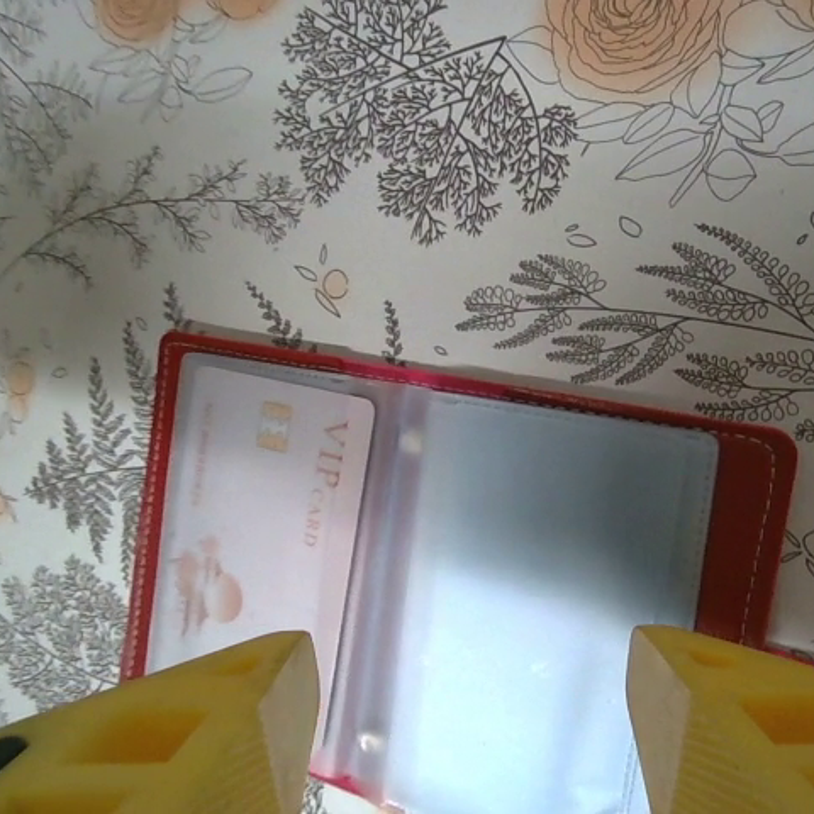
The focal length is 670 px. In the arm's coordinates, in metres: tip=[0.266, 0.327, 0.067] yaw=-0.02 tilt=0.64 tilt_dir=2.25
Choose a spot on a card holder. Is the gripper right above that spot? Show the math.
Card holder: at (536, 524)
Where the gripper would land: (574, 582)
Error right in the image: about -0.007 m
Error up in the image: about 0.011 m
Image right, in the arm's axes = (cos(yaw), sin(yaw)) = (cos(-0.02), sin(-0.02)) = (1.000, -0.020)
Image up, in the arm's axes = (-sin(yaw), cos(yaw)) = (0.020, 1.000)
Move = error right * image right + error up * image up = -0.007 * (1.000, -0.020) + 0.011 * (0.020, 1.000) = (-0.007, 0.011) m
Goal = tip + move = (0.266, 0.327) + (-0.007, 0.011) = (0.259, 0.338) m
Length of the move = sqrt((-0.007)^2 + 0.011^2) = 0.013 m
Lined up (within 0.02 m)? 0.013 < 0.02, so yes
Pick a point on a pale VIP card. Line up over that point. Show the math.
Pale VIP card: at (265, 487)
Where the gripper would land: (574, 582)
Error right in the image: about -0.080 m
Error up in the image: about 0.017 m
Image right, in the arm's axes = (cos(yaw), sin(yaw)) = (cos(-0.02), sin(-0.02)) = (1.000, -0.020)
Image up, in the arm's axes = (-sin(yaw), cos(yaw)) = (0.020, 1.000)
Move = error right * image right + error up * image up = -0.080 * (1.000, -0.020) + 0.017 * (0.020, 1.000) = (-0.080, 0.019) m
Goal = tip + move = (0.266, 0.327) + (-0.080, 0.019) = (0.186, 0.346) m
Length of the move = sqrt((-0.080)^2 + 0.019^2) = 0.082 m
Lined up before the move (within 0.02 m)? 0.082 >= 0.02, so no
